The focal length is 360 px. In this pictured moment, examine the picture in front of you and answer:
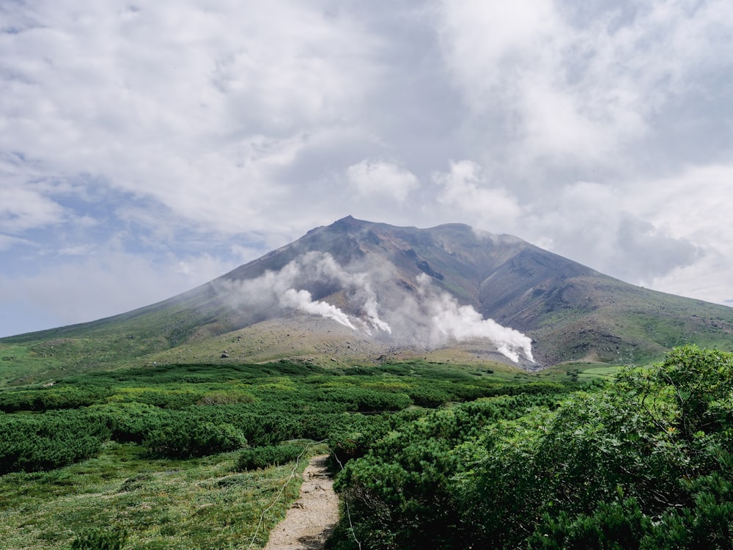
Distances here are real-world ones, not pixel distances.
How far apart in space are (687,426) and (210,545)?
13.4m

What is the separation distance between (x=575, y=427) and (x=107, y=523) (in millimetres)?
16711

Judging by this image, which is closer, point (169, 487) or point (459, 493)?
point (459, 493)

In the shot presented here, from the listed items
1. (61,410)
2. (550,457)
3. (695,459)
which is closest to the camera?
(695,459)

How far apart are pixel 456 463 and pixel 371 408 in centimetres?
3712

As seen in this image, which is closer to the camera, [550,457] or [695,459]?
[695,459]

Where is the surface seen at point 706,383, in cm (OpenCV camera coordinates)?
(639, 205, 680)

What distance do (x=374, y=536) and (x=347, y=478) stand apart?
6.58 ft

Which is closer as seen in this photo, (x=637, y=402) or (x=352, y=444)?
(x=637, y=402)

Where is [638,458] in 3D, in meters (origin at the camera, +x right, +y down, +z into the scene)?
(4.54, 3.07, 6.04)

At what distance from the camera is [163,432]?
26750 millimetres

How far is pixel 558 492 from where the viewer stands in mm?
6852

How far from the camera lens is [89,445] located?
2486 centimetres

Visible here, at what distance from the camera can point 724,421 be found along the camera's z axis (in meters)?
6.03

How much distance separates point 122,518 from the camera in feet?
46.2

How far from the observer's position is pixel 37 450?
22.2m

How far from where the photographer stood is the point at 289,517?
47.2 ft

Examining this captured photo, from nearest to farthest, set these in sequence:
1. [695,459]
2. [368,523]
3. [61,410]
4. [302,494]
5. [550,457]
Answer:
1. [695,459]
2. [550,457]
3. [368,523]
4. [302,494]
5. [61,410]

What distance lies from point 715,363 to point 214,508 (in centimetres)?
1697

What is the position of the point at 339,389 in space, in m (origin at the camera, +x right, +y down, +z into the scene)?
(-4.09, 17.05, 53.78)

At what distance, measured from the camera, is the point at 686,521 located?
4.62 m

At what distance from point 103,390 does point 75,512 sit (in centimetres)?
4229

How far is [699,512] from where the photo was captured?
4.46 metres
